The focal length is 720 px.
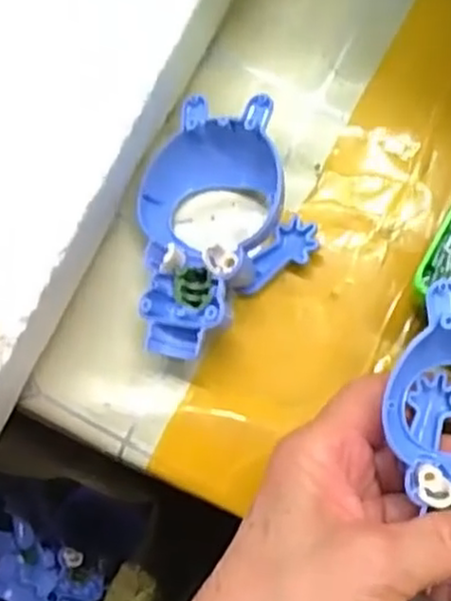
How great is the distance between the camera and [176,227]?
1.023 ft

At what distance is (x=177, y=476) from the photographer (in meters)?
0.294

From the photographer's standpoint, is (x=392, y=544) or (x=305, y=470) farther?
(x=305, y=470)

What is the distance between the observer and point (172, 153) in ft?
1.000

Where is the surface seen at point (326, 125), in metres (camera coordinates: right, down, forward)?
(0.043, -0.074, 0.314)

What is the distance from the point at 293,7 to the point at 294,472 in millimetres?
204

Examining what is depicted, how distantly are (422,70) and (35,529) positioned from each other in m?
0.377

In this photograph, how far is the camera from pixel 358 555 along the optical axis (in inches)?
8.20

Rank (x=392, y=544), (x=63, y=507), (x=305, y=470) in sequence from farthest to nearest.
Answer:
(x=63, y=507)
(x=305, y=470)
(x=392, y=544)

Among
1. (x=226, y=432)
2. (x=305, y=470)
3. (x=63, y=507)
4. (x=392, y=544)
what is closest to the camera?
(x=392, y=544)

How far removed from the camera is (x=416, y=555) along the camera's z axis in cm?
21.0

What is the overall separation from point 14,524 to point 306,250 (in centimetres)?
31.4

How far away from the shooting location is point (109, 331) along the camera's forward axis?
30.7cm

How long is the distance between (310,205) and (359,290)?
0.043 metres

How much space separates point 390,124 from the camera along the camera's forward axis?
31.0 centimetres

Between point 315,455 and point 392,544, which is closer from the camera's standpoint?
point 392,544

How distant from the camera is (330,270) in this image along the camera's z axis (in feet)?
0.983

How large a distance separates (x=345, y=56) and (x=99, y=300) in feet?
0.485

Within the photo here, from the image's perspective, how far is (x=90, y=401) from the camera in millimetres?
301

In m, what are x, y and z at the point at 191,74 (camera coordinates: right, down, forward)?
(-0.014, -0.094, 0.313)

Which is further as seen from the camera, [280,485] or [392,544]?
[280,485]

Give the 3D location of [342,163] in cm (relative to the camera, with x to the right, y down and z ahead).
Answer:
(5.0, -5.8, 31.0)

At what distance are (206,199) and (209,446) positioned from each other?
0.105 meters
